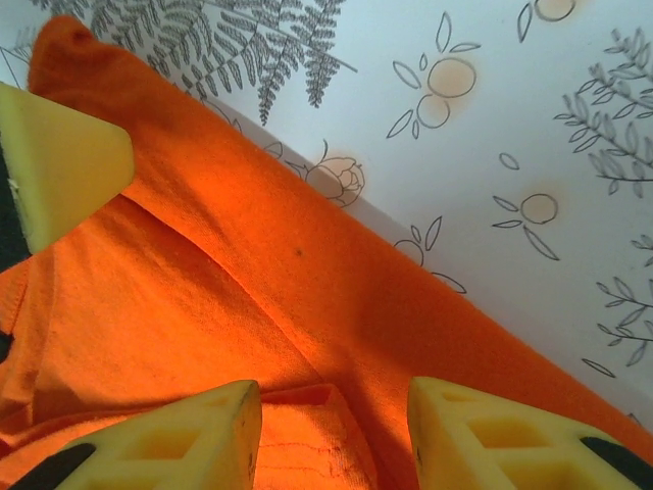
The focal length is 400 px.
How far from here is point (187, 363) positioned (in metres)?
0.137

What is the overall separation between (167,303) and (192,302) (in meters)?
0.010

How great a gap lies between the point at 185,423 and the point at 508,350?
0.253 feet

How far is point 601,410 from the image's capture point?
94mm

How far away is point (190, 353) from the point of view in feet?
0.443

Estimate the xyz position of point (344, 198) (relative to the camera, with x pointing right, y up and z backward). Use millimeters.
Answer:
(5, 14, -123)

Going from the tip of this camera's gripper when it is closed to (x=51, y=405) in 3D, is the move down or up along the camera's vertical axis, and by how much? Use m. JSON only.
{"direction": "down", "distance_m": 0.032}

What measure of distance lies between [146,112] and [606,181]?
0.466 ft

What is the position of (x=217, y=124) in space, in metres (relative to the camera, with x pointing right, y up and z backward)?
(-0.037, 0.040, -0.132)

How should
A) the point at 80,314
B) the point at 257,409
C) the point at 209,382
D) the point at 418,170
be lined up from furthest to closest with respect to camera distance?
the point at 80,314 → the point at 209,382 → the point at 418,170 → the point at 257,409

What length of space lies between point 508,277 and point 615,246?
26 mm

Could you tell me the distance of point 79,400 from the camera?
16.1 cm

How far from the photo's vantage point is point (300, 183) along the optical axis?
123 mm

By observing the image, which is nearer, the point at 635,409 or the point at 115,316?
the point at 635,409

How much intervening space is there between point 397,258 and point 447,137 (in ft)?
0.121

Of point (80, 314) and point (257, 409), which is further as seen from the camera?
point (80, 314)

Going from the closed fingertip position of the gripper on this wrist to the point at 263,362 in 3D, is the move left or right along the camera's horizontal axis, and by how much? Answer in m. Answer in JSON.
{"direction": "left", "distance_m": 0.022}

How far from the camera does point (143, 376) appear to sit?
0.482 feet

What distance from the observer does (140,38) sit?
0.500 ft

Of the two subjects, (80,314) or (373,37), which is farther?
(80,314)

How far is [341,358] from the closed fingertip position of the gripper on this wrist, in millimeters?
21

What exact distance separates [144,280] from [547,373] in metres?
0.124

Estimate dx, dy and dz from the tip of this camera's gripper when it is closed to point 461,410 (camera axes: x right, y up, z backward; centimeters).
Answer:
(2.3, 0.5, 2.1)

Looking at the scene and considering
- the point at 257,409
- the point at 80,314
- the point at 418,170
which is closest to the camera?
the point at 257,409

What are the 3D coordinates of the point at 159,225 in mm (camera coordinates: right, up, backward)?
(-58, 7, -136)

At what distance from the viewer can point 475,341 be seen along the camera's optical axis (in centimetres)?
10.2

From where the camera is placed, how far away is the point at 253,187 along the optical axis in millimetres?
125
